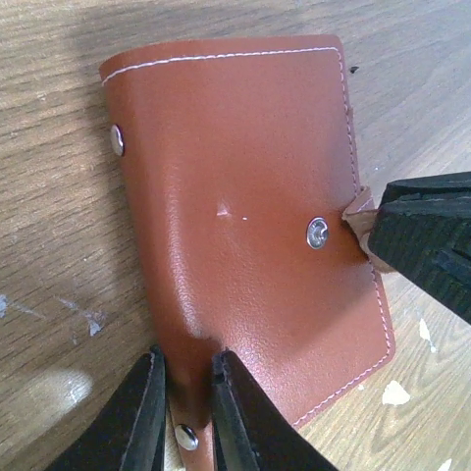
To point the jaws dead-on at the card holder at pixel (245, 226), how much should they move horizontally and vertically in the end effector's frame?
14 mm right, 35 mm up.
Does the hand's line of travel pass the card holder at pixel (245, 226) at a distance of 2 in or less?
Yes.
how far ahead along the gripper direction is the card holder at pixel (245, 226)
Approx. 14 mm.
